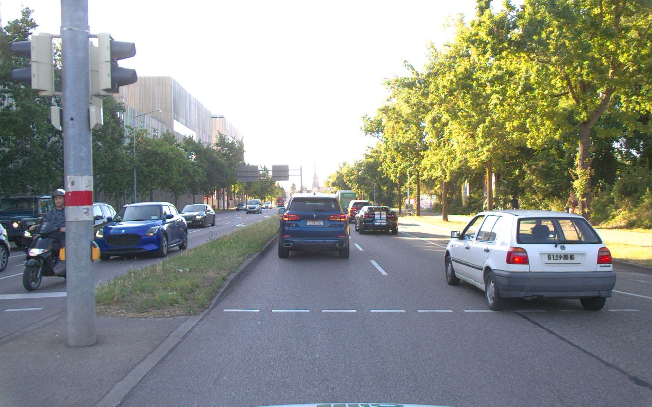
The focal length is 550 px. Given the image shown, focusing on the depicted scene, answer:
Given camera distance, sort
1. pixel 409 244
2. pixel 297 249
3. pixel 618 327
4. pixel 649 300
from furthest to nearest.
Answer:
pixel 409 244
pixel 297 249
pixel 649 300
pixel 618 327

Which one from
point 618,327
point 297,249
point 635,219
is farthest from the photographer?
point 635,219

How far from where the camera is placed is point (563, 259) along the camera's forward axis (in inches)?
276

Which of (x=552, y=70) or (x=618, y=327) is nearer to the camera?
(x=618, y=327)

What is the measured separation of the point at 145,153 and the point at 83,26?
5207cm

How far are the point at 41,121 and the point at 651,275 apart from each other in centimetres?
3089

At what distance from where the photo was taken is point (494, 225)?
28.2 feet

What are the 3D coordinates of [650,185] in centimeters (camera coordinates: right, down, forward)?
(1614, -74, 2775)

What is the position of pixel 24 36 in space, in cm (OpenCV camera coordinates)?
(-295, -151, 529)

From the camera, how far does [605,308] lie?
7639 millimetres

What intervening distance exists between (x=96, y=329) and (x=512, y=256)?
5.20 m

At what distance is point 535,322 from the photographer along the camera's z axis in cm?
721

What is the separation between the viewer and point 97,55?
6.09m

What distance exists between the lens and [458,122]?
84.1 feet

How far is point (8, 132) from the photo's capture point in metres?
28.7

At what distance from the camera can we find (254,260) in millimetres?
13265

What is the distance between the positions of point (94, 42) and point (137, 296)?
351 centimetres

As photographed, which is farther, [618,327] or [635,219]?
[635,219]

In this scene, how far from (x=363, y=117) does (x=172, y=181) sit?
23389 millimetres

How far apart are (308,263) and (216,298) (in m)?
5.75

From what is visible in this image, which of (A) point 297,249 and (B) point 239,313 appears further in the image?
(A) point 297,249

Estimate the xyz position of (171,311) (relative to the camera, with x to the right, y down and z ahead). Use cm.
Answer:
(-214, 142, 732)

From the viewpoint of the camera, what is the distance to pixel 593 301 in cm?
706
